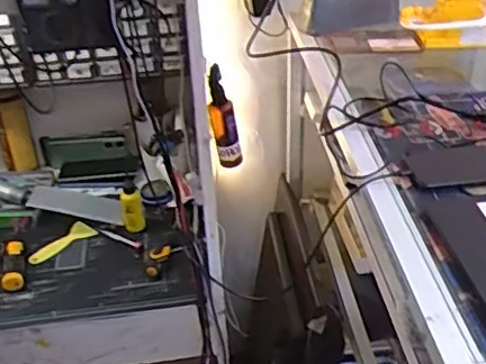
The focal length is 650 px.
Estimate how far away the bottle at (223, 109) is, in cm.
96.5
